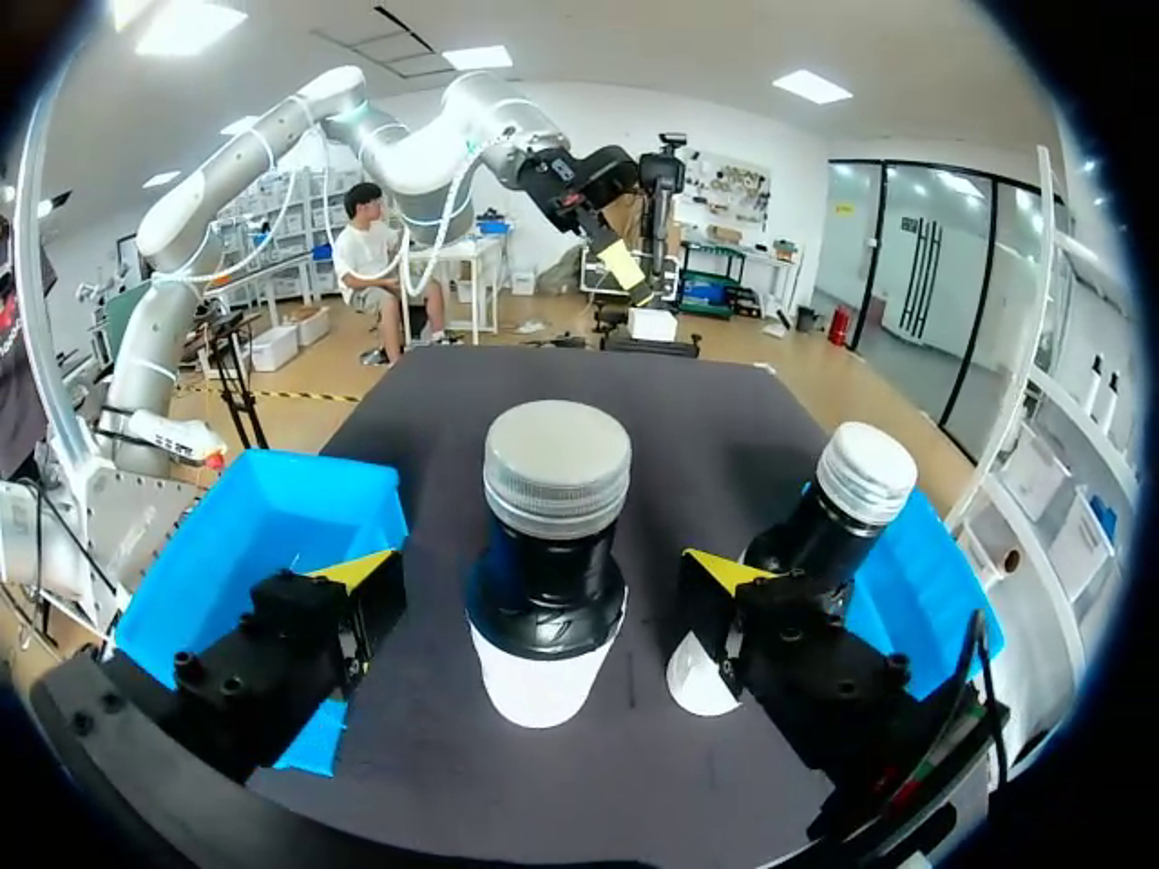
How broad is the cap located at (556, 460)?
3.7 centimeters
